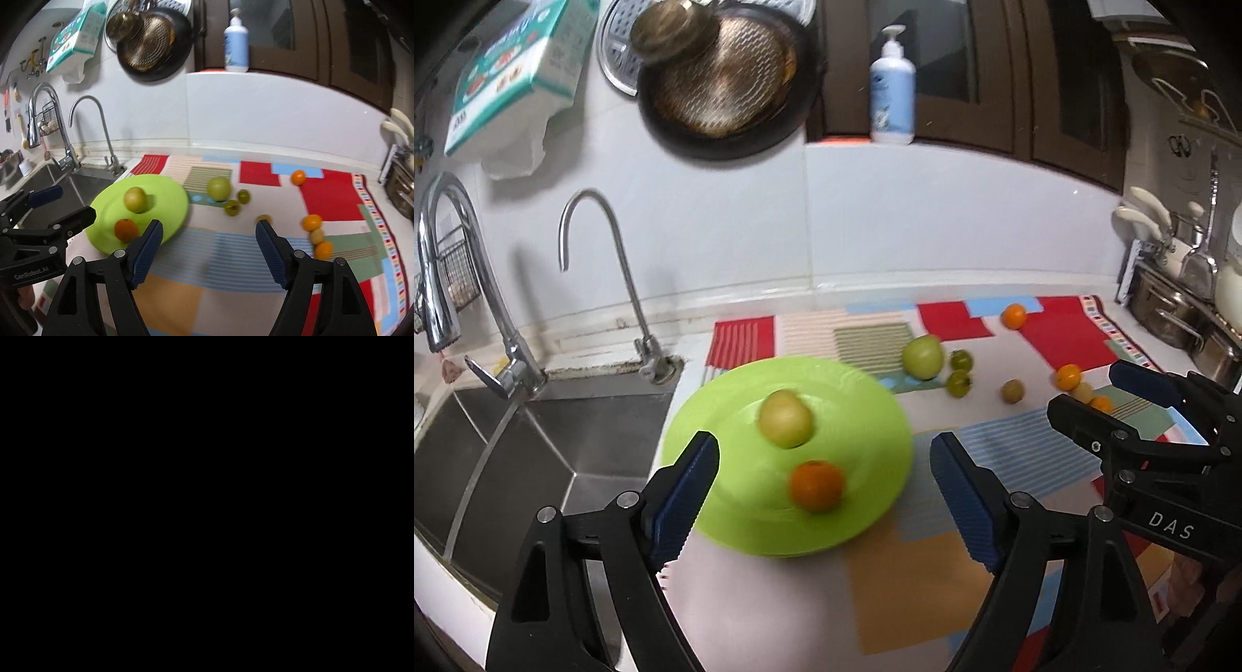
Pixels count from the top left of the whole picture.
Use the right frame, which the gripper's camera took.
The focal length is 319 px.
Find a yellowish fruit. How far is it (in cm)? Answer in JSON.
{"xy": [785, 418], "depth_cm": 25.0}
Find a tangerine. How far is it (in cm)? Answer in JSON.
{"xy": [816, 484], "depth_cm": 20.7}
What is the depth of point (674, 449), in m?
0.256
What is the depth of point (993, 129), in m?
0.387
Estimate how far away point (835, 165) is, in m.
0.360
